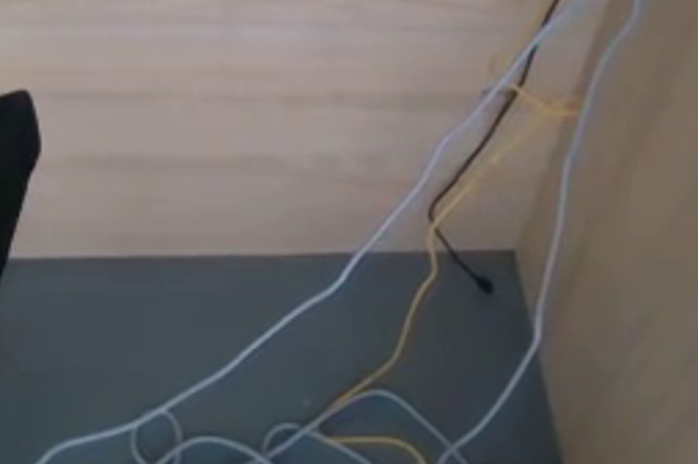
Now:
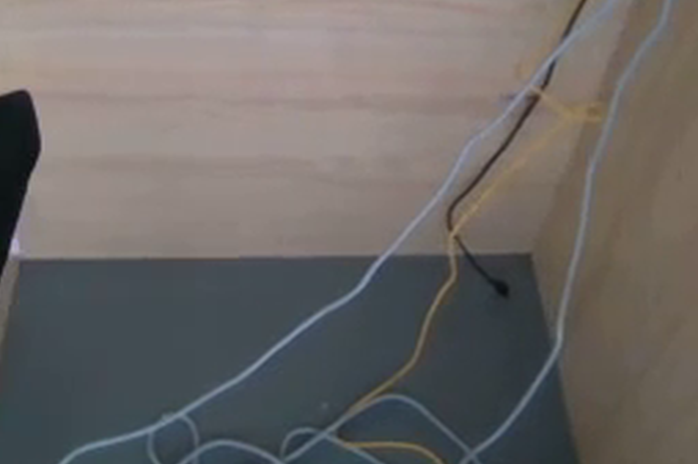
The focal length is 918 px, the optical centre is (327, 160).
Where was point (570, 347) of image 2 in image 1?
[549, 342]
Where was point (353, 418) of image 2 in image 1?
[335, 414]
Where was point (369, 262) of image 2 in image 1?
[347, 258]
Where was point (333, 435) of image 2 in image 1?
[316, 430]
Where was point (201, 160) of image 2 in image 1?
[182, 158]
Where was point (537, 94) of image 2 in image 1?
[514, 90]
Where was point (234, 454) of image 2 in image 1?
[217, 450]
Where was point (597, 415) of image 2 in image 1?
[577, 409]
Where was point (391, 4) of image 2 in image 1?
[367, 0]
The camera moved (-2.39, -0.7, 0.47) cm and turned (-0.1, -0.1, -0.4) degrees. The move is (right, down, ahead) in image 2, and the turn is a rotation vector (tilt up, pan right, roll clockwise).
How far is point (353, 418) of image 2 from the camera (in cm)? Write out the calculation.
Same point in image 1: (335, 414)
Lens distortion: small
Without the rotation = (335, 414) rotated by (0.1, 0.1, 0.4) degrees = (335, 412)
Shift in x = 335 - 353 = -18 px
Pixels from centre = 335 - 327 = 8 px
Depth = (focal length * move right - pixels from centre * move ahead) / shift = (918 * (-2.39) - 8 * 0.47) / (-18) = (-2194.02 - 3.76) / (-18) = -2197.78 / (-18) = 122.1 cm
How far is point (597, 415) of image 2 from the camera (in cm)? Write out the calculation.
Same point in image 1: (577, 409)
Lens distortion: small
Without the rotation = (577, 409) rotated by (0.1, 0.1, 0.4) degrees = (577, 409)
Shift in x = 577 - 597 = -20 px
Pixels from centre = 577 - 327 = 250 px
Depth = (focal length * move right - pixels from centre * move ahead) / shift = (918 * (-2.39) - 250 * 0.47) / (-20) = (-2194.02 - 117.5) / (-20) = -2311.52 / (-20) = 115.6 cm
